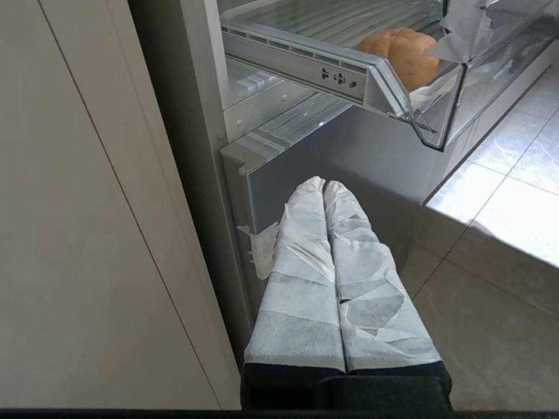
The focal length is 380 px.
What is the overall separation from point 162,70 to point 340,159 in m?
0.277

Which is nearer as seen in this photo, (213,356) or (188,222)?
(188,222)

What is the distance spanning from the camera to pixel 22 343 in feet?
1.318

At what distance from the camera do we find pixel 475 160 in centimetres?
154.4

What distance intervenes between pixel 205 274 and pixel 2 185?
31.9 cm

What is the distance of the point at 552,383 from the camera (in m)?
0.995

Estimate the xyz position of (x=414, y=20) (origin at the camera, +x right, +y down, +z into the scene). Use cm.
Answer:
(22.5, -31.5, 62.7)

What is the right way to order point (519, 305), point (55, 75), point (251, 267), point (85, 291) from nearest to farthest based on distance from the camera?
point (55, 75)
point (85, 291)
point (251, 267)
point (519, 305)

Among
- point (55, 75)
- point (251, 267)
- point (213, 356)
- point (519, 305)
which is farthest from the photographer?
point (519, 305)

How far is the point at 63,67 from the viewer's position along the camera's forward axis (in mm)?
311

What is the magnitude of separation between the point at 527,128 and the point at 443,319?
1079mm

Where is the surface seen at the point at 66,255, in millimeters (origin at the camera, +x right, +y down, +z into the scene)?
(-219, 47, 394)

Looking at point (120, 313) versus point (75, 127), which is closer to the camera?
point (75, 127)

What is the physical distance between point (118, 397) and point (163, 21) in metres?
0.502

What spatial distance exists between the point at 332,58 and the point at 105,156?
241mm

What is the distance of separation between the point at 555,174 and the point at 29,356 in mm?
1767

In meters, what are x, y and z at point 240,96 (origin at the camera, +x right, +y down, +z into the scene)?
(-0.045, -0.133, 0.449)

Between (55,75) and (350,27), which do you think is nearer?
(55,75)

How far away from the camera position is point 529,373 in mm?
1017

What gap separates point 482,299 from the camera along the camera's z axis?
1.152 metres

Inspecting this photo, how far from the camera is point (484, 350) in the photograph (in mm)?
1058

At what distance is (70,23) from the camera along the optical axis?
0.981 ft

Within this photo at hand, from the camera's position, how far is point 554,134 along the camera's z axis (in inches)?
64.57
